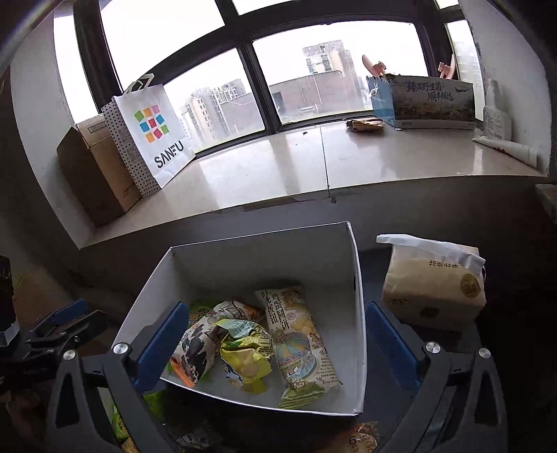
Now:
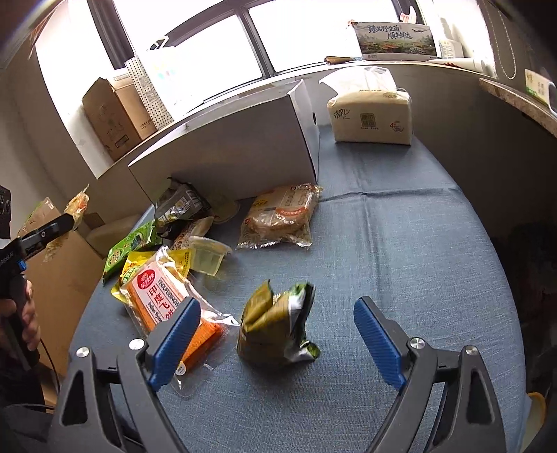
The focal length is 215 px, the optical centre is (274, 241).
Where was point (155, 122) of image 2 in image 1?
[139, 186]
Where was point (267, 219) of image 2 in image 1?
out of view
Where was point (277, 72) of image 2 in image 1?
[283, 125]
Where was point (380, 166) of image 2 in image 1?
hidden
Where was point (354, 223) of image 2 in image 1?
out of view
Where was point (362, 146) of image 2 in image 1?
hidden
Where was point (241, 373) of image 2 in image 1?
out of view
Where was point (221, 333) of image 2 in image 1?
out of view
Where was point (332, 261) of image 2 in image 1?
out of view
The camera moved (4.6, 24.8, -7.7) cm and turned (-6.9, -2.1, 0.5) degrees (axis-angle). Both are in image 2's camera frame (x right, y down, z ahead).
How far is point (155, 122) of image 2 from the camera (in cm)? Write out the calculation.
In image 1: (139, 186)
Lens distortion: too large to triangulate
Estimated depth ≈ 73.3 cm
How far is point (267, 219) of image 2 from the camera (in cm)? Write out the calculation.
In image 1: out of view, so can't triangulate
Estimated depth ≈ 21.7 cm
